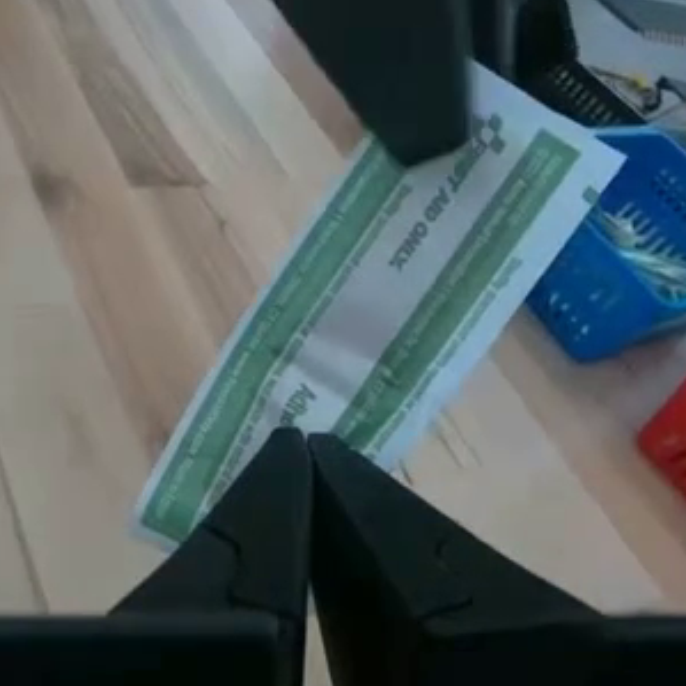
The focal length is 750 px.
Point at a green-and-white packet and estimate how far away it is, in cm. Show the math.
Pixel: (430, 242)
Endpoints: (281, 271), (450, 393)
Apparent span = √((450 − 281)² + (393 − 271)²) = 208 px
True span ≈ 3.2 cm
Depth = focal length × true span / apparent span = 750 × 3.2 / 208 = 11.5 cm
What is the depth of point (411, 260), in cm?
11.2
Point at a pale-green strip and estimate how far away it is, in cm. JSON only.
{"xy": [521, 196], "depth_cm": 10.7}
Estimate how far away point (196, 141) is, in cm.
36.7
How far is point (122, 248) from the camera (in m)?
0.301
